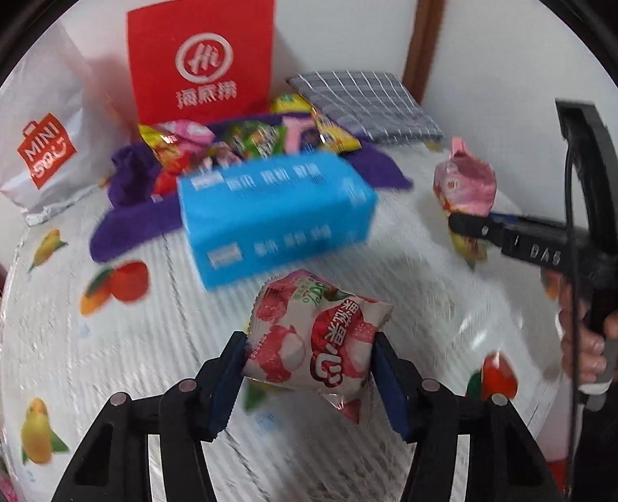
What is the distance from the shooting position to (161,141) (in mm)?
245

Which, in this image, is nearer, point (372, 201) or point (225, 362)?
point (225, 362)

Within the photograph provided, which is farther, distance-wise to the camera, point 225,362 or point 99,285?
point 99,285

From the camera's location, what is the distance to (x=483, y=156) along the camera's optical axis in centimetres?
51.6

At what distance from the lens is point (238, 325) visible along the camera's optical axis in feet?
0.549

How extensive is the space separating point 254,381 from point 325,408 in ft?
0.156

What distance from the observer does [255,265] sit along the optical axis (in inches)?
7.43

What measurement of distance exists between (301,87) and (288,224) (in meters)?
0.393

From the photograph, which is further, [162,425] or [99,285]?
[99,285]

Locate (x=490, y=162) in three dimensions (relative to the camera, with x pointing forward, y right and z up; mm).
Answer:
(504, 480, 249)

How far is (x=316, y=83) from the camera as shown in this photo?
43.6 centimetres

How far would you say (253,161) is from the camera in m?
0.210

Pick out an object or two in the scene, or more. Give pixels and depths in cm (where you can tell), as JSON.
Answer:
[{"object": "folded grey checked cloth", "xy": [365, 106], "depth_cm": 45.9}, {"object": "purple cloth", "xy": [126, 219], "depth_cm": 18.8}, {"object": "blue tissue pack", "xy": [276, 219], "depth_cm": 17.0}, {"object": "white Miniso bag", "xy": [45, 146]}, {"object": "red paper bag", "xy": [203, 57]}, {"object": "white-and-red lychee packet", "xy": [312, 341], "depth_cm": 9.5}]

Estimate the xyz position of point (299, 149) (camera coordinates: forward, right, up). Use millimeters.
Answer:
(309, -12, 133)

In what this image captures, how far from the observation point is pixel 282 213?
0.559ft

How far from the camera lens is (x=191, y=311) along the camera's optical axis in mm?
170

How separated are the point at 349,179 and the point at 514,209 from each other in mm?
373

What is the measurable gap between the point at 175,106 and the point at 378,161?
312mm
